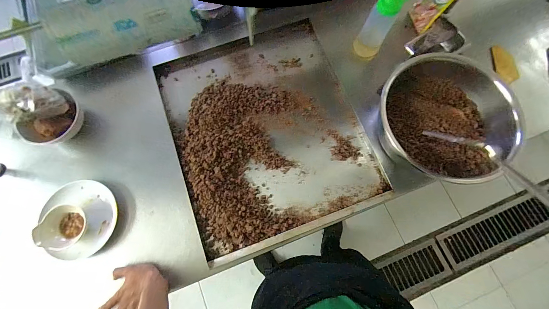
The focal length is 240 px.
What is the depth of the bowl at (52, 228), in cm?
59.1
